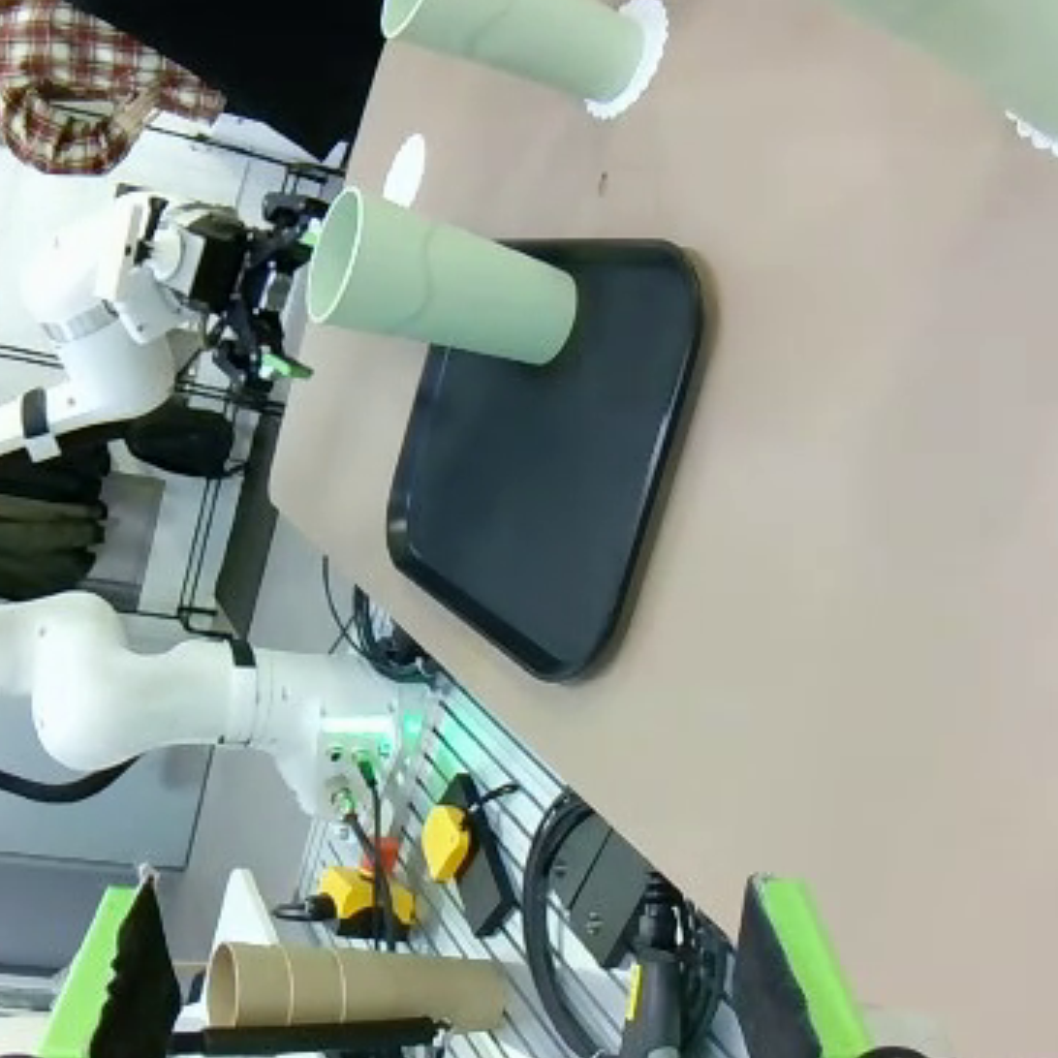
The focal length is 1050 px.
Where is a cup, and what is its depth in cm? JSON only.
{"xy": [393, 271], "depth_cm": 58.9}
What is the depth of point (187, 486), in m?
4.576
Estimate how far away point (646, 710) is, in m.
0.542
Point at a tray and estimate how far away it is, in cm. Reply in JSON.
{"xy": [533, 463], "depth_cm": 68.0}
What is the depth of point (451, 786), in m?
0.992
